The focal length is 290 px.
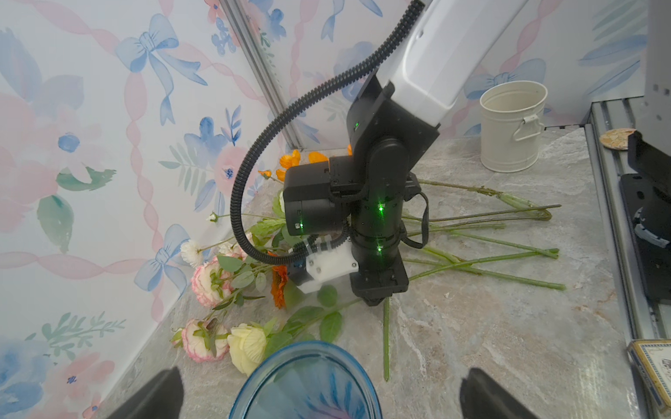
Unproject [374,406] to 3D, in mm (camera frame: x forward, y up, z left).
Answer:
(162, -103, -21)

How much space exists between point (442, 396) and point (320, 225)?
0.778ft

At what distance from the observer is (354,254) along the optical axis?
0.351 meters

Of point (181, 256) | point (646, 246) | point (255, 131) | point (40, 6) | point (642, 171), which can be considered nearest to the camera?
point (642, 171)

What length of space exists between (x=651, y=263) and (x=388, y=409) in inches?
13.90

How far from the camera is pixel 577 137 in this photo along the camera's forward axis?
21.83 inches

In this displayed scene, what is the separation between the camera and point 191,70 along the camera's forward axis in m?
0.660

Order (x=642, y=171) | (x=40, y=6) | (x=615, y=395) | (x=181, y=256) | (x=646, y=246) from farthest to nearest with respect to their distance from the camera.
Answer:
(x=181, y=256) → (x=40, y=6) → (x=646, y=246) → (x=642, y=171) → (x=615, y=395)

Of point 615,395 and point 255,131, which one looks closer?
point 615,395

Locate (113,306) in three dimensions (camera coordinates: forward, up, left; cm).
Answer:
(53.1, -17.3, 42.3)

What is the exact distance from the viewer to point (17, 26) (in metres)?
0.421

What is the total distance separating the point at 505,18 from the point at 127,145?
620mm

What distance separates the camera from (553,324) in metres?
0.360

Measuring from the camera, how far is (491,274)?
1.389 feet

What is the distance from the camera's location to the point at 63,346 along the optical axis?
46.6 cm

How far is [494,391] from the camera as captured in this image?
8.1 centimetres

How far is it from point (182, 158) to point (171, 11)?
11.43 inches

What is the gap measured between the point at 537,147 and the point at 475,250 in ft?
0.710

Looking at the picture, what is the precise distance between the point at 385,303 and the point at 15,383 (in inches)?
22.69

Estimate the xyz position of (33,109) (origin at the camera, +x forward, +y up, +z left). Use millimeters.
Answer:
(435, 146, 472)

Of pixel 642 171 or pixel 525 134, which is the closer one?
pixel 642 171

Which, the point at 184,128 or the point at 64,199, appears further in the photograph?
the point at 184,128

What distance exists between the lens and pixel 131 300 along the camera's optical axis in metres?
0.558
